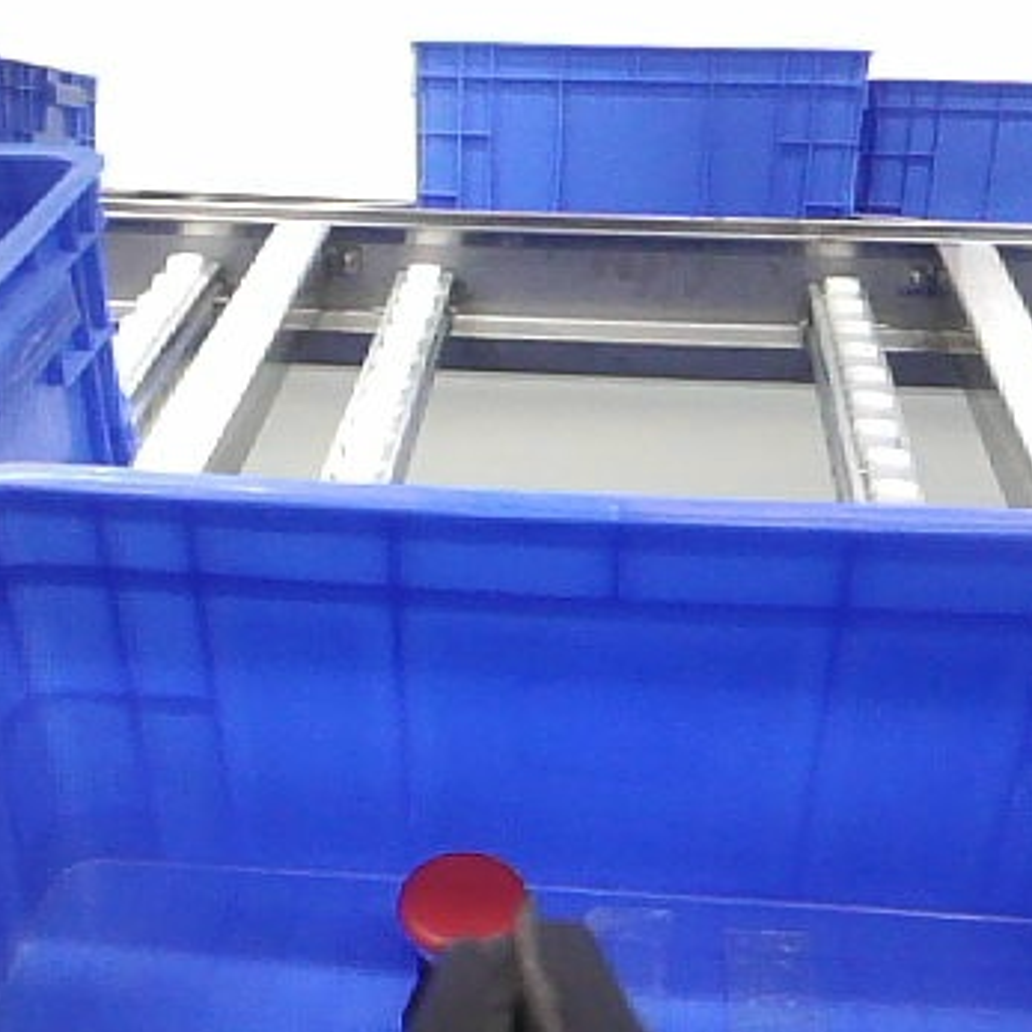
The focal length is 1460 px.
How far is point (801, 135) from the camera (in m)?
1.425
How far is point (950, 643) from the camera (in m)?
0.455
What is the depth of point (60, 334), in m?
0.672
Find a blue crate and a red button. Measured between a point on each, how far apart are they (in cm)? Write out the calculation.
Blue crate: at (530, 126), depth ≈ 143.0 cm
Red button: at (462, 896), depth ≈ 43.1 cm
Offset across the image ≈ 57.8 cm
Depth offset = 143.0 - 43.1 = 99.9 cm
Straight-line distance = sqrt(offset across the image^2 + depth offset^2) = sqrt(57.8^2 + 99.9^2) = 115.4 cm
